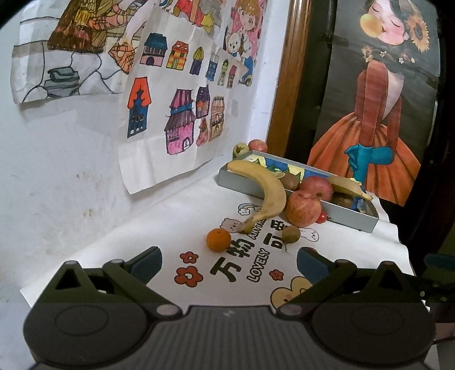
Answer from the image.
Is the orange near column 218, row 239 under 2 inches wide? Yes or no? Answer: yes
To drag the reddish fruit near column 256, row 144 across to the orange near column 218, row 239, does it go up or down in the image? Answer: down
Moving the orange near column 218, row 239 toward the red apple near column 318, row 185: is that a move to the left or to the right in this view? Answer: right
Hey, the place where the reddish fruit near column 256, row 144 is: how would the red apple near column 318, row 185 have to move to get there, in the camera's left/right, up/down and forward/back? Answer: left 3.1 inches / up 6.1 inches / forward 12.0 inches
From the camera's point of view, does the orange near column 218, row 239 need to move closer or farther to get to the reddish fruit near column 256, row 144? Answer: farther
